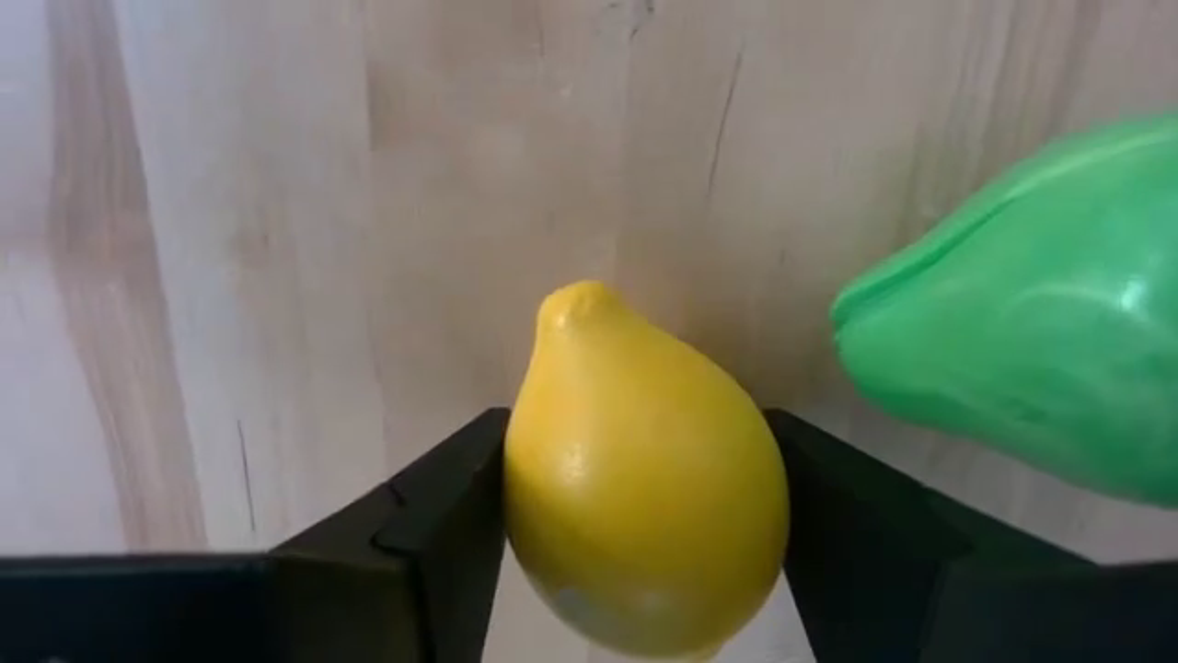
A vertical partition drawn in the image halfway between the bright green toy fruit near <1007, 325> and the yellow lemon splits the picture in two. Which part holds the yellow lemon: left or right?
left

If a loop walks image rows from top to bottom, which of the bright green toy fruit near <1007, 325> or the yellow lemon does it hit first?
the bright green toy fruit

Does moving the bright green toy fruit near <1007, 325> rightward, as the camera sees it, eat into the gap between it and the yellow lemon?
no

